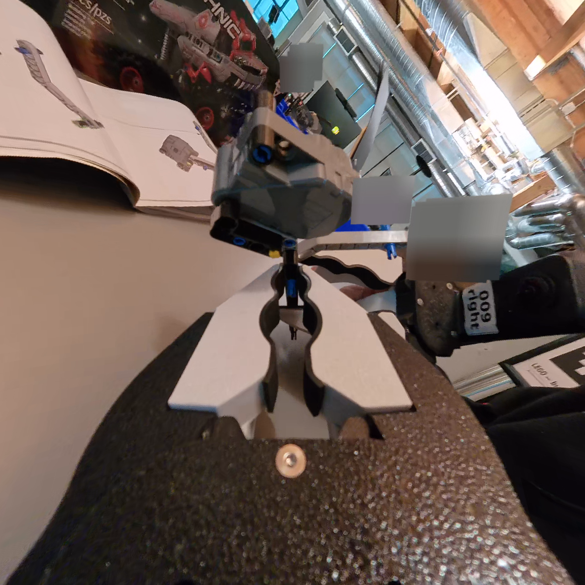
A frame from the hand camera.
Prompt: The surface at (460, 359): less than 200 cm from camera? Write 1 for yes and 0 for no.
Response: 0

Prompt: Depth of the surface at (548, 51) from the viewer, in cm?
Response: That's 246.4 cm.

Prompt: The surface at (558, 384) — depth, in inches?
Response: Roughly 21.0 in.

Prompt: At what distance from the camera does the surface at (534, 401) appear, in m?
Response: Estimated at 0.267 m.

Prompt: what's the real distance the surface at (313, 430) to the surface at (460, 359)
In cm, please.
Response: approx 428.1 cm

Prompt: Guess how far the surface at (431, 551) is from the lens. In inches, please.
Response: I'd estimate 1.5 in.

